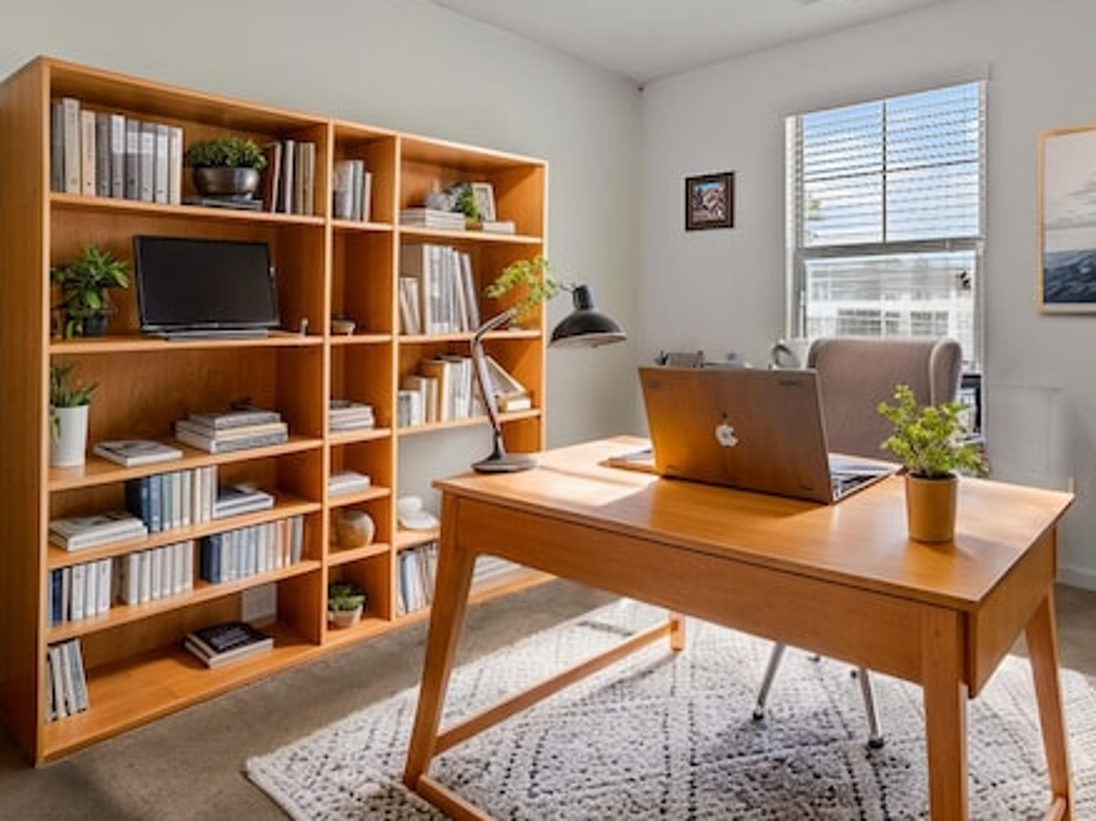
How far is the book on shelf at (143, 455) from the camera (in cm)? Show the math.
Edges: (94, 453), (181, 450)
Actual size ≈ 25.7 cm
Apparent size = √((181 − 94)² + (453 − 450)²) = 87 px
Focal length ≈ 790 px
Depth = focal length × actual size / apparent size = 790 × 25.7 / 87 = 233.4 cm
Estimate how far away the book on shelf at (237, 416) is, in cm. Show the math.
Edges: (185, 422), (277, 411)
Actual size ≈ 29.8 cm
Apparent size = √((277 − 185)² + (422 − 411)²) = 93 px
Depth = focal length × actual size / apparent size = 790 × 29.8 / 93 = 253.1 cm
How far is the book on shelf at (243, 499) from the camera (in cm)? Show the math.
Edges: (213, 506), (275, 501)
Actual size ≈ 20.1 cm
Apparent size = √((275 − 213)² + (506 − 501)²) = 62 px
Depth = focal length × actual size / apparent size = 790 × 20.1 / 62 = 256.1 cm
